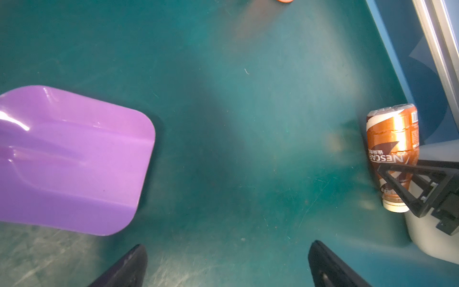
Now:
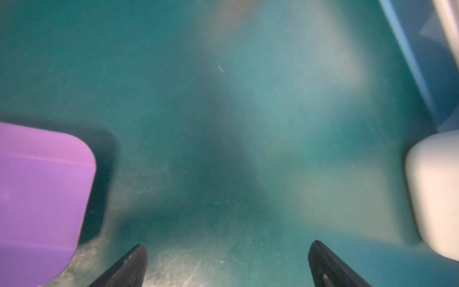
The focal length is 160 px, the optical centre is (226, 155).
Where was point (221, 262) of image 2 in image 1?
[243, 239]
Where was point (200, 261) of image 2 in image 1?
[226, 236]
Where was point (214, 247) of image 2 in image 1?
[237, 225]
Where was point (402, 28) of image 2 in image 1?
[395, 49]
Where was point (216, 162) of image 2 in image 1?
[241, 151]
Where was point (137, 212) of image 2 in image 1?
[176, 187]
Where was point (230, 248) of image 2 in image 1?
[250, 228]
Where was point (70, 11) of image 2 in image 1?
[131, 13]
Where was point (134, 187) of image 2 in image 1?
[175, 165]
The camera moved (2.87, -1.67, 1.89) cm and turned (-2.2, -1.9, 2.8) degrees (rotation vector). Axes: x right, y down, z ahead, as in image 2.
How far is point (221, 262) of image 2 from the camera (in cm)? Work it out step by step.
Same point in image 1: (243, 239)
Lens distortion: small, but non-square pixels can throw off triangulation
Depth ≈ 13.6 cm
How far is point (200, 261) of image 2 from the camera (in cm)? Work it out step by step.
Same point in image 1: (226, 236)
Lens distortion: small, but non-square pixels can throw off triangulation
Depth ≈ 12.8 cm
